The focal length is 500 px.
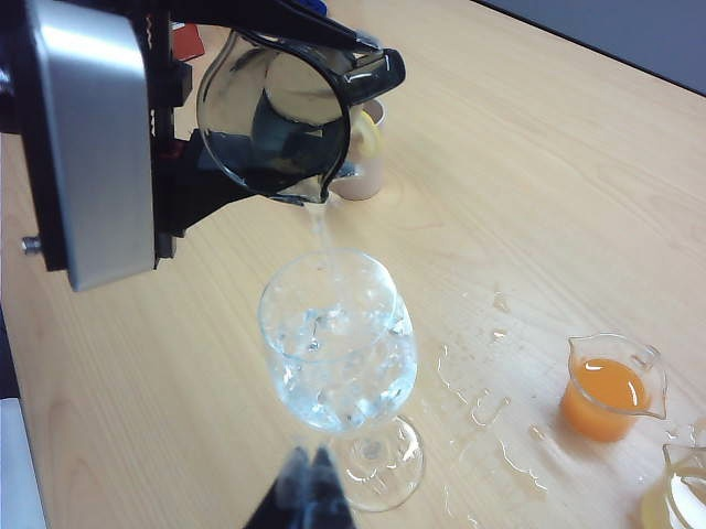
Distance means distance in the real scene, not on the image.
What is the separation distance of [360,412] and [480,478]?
0.158 meters

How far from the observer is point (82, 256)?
12.6cm

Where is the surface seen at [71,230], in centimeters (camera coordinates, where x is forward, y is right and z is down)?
(12.1, -6.9, -0.8)

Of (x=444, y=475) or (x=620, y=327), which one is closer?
(x=444, y=475)

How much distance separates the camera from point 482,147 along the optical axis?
1.969 ft

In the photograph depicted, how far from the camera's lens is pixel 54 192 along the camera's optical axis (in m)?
0.116

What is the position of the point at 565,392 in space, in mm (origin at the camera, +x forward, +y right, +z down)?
(375, 153, 97)

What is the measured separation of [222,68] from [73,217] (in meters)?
0.090

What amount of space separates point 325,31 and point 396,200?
1.227 feet

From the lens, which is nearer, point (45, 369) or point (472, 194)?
point (45, 369)

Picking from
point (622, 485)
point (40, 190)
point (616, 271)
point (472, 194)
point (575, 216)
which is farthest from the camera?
point (472, 194)

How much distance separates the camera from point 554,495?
0.346m

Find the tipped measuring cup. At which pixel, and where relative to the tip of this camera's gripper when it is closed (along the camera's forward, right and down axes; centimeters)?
(270,116), offset (10.7, -2.7, -9.6)

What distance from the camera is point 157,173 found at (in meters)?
0.210

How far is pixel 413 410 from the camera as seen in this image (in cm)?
39.8

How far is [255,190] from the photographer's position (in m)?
0.207

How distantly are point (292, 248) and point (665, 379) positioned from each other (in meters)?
0.353

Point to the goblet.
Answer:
[337, 343]

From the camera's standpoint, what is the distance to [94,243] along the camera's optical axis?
0.126m
